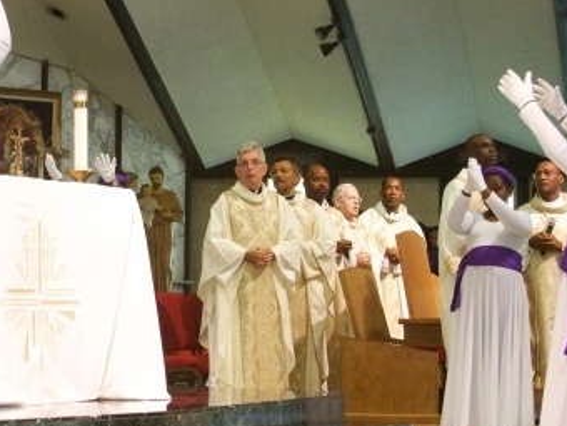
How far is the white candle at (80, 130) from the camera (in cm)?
713.9
